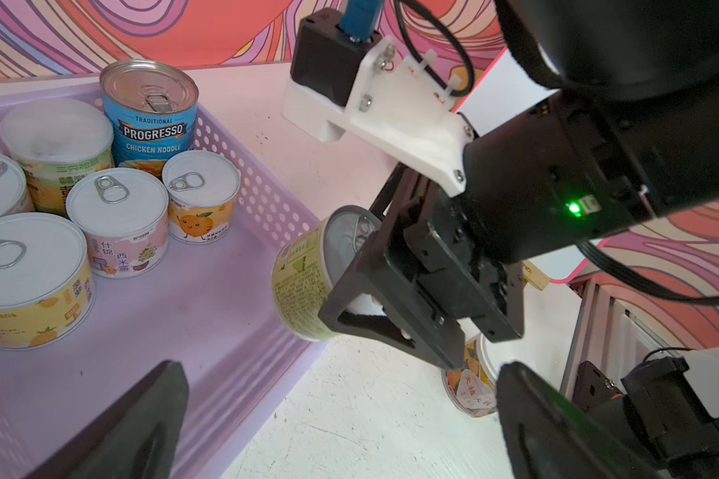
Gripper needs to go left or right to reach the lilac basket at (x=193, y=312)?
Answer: left
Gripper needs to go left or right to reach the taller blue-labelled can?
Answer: left
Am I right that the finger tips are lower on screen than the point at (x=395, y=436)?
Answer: no
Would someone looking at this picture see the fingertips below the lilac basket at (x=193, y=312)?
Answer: yes
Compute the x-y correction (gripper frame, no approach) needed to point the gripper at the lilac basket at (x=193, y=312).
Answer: left: 0.138 m and down: 0.144 m
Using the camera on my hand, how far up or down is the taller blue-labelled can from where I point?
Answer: up: 1 inch
